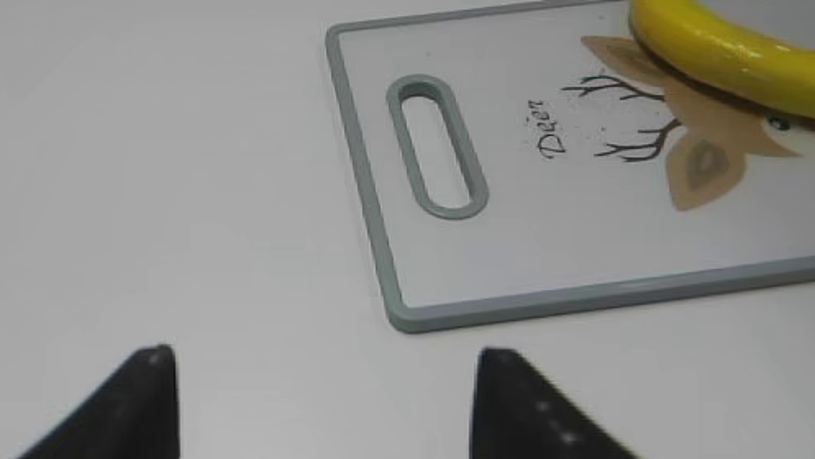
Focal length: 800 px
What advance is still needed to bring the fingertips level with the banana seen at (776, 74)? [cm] 33 cm from the fingertips.
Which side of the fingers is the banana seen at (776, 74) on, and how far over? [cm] Something like 24 cm right.
